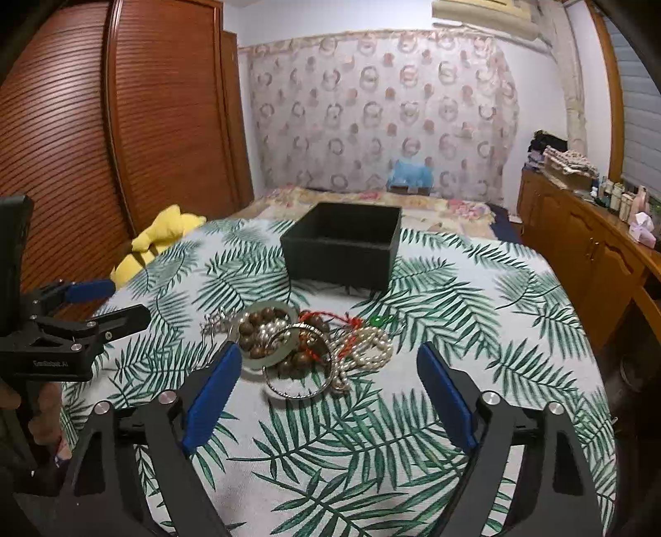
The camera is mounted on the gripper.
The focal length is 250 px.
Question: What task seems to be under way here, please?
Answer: Probably sorting jewellery into a box.

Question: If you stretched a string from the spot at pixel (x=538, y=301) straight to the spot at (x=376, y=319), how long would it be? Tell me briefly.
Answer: Around 8.5 inches, point to point.

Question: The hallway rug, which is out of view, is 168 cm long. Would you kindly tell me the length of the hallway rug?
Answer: 168 cm.

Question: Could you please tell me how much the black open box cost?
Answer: Can't tell from the photo.

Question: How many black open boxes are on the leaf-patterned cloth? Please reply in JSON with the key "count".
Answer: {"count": 1}

